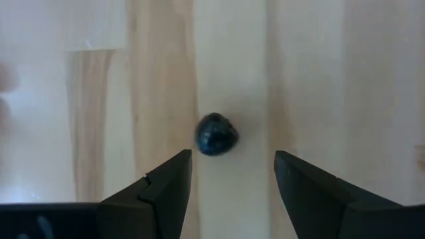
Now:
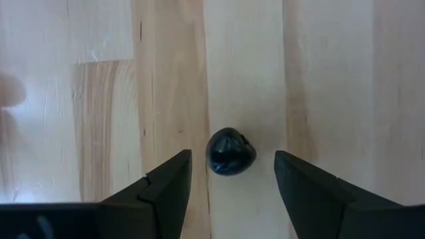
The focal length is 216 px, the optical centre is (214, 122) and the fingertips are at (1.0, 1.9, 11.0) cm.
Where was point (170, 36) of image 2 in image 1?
[162, 29]
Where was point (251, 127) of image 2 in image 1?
[235, 115]
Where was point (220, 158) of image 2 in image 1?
[207, 140]
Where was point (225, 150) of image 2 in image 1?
[212, 134]
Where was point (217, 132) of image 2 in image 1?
[204, 117]
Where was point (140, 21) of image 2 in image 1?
[134, 13]
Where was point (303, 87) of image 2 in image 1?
[283, 83]
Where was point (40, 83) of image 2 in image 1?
[36, 71]
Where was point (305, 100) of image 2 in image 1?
[284, 95]
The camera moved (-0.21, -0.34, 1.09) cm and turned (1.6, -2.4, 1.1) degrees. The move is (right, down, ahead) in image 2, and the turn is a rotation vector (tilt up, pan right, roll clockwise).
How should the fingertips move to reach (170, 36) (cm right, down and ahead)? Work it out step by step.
In image 1: (162, 29)
Lens distortion: small
Corrected for the turn = (162, 29) rotated by (-1.6, 2.4, -1.1) degrees = (170, 38)
Disparity in y = 38 - 36 = 2 px, too small to triangulate
Depth ~ 12.6 cm
Right of the camera = (x - centre x) * depth / focal length = (170 - 214) * 12.6 / 216 = -2.6 cm
Down from the camera = (y - centre y) * depth / focal length = (36 - 122) * 12.6 / 216 = -5.0 cm
From the fingertips = (right, down, depth) - fingertips = (-2.6, -5.0, 12.6) - (1.0, 1.9, 11.0) = (-3.6, -6.9, 1.6) cm
Would the fingertips close on that exact spot? no
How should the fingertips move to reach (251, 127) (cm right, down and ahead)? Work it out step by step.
In image 1: (235, 115)
Lens distortion: small
Corrected for the turn = (235, 115) rotated by (-1.6, 2.4, -1.1) degrees = (244, 121)
Disparity in x = 244 - 251 = -7 px, too small to triangulate
Depth ~ 12.6 cm
Right of the camera = (x - centre x) * depth / focal length = (251 - 214) * 12.6 / 216 = 2.2 cm
Down from the camera = (y - centre y) * depth / focal length = (127 - 122) * 12.6 / 216 = 0.3 cm
From the fingertips = (right, down, depth) - fingertips = (2.2, 0.3, 12.6) - (1.0, 1.9, 11.0) = (1.2, -1.6, 1.6) cm
Would the fingertips close on that exact spot? no
